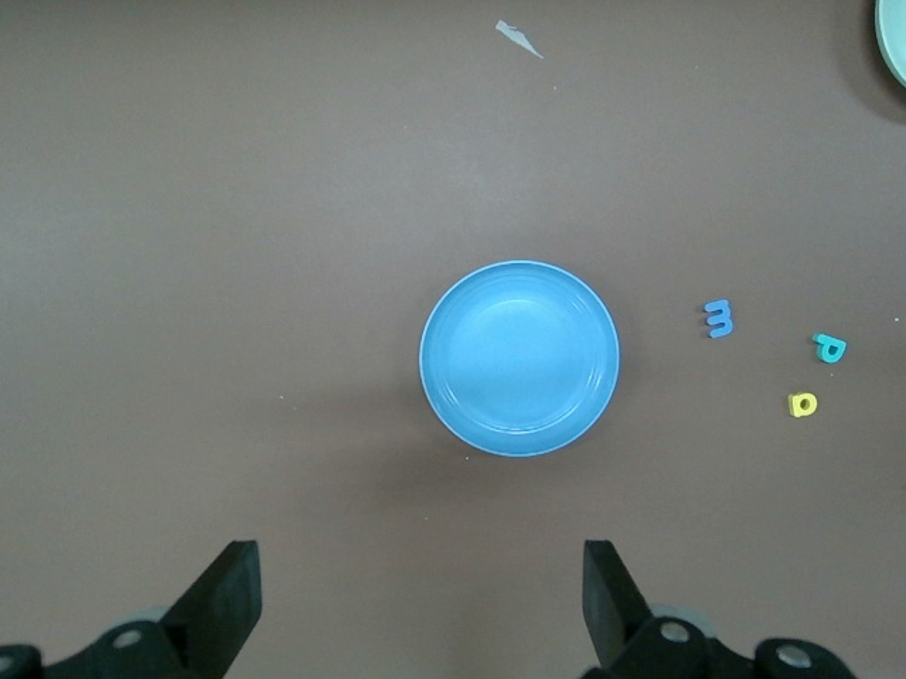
Guess how far the blue plate located at column 520, row 345 is from the lens. (in cm) 56.0 centimetres
Is the blue plate located at column 520, row 345 to the gripper's left or to its right? right
In the wrist cam, what up/down offset separates the end effector's pointing axis from the blue plate located at column 520, row 345 (cm)? 2.7 centimetres up
